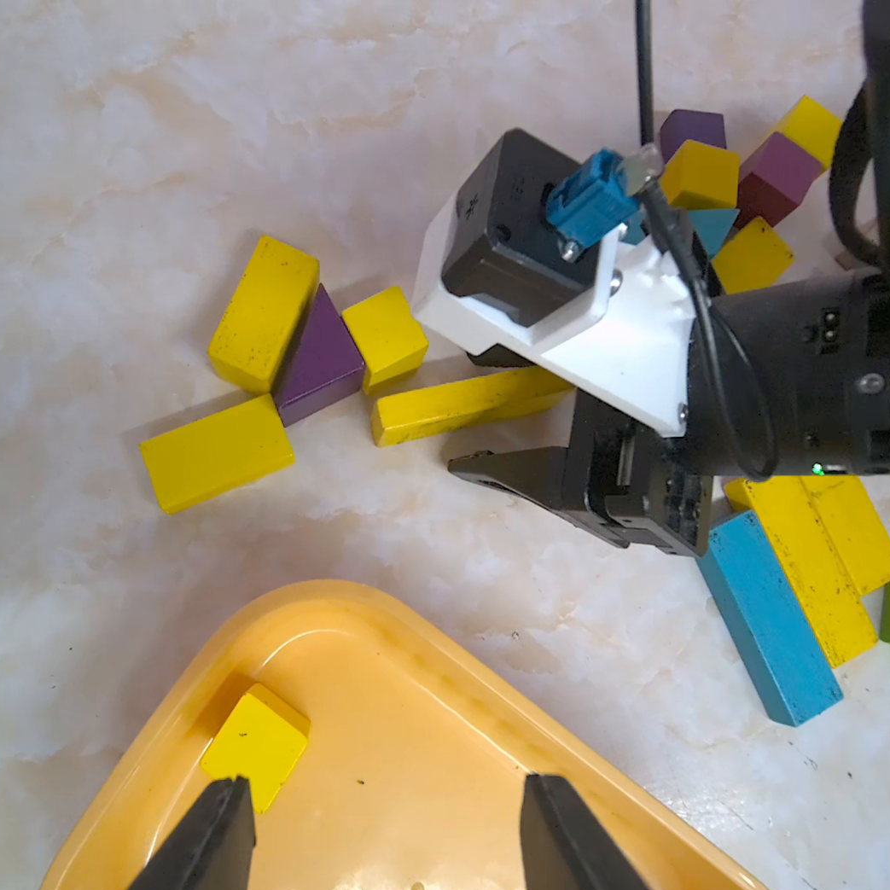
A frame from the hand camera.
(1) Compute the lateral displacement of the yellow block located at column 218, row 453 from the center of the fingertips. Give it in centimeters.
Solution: left by 7.0 cm
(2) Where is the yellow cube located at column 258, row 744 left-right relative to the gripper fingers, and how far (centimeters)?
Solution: left by 4.6 cm
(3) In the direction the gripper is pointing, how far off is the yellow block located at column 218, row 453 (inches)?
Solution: about 6.5 in
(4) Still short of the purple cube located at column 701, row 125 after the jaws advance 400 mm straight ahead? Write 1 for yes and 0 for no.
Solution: 0
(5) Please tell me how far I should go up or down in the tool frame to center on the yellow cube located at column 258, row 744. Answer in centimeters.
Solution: down by 8.7 cm
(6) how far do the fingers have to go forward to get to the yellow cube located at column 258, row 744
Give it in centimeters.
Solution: about 8.8 cm
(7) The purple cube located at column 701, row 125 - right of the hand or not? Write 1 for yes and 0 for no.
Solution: 1
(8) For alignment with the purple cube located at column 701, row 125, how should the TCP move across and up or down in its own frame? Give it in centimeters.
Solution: right by 17.2 cm / up by 11.2 cm
